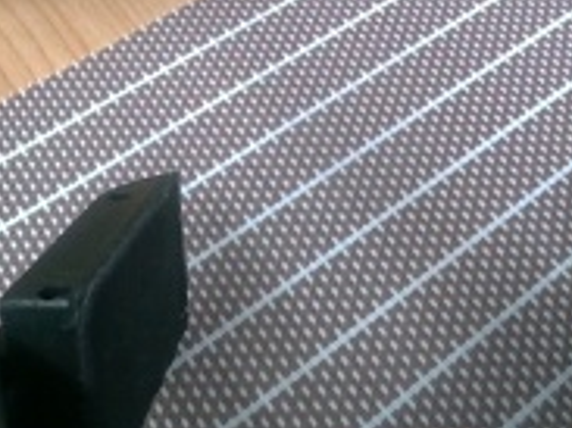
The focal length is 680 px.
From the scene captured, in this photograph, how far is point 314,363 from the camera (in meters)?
0.106

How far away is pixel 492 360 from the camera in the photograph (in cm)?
10.5

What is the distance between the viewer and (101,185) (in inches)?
4.83

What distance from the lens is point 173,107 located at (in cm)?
13.0

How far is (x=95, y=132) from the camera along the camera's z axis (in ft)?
0.421

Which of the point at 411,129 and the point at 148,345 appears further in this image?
the point at 411,129

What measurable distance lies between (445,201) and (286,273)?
0.031 meters

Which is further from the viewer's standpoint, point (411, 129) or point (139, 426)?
point (411, 129)

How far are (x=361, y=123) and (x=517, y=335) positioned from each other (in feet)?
0.155

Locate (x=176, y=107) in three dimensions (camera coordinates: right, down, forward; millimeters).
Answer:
(-20, -20, 130)

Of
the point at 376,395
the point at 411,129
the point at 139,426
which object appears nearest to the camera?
the point at 139,426

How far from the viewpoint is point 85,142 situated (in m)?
0.128

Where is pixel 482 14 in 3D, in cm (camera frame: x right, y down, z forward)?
(4.1, -4.2, 13.7)

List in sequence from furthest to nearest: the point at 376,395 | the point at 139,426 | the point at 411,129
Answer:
the point at 411,129
the point at 376,395
the point at 139,426

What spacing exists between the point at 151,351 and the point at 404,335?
43mm

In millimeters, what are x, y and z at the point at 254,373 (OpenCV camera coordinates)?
(-5, 24, 106)

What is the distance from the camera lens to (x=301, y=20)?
5.46 inches

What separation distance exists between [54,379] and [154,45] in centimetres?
8.7

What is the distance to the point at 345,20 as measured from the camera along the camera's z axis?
0.454 feet

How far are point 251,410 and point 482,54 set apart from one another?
3.19 inches

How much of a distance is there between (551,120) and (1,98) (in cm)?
10.5

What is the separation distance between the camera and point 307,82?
0.131 metres

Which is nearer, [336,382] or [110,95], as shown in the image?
[336,382]
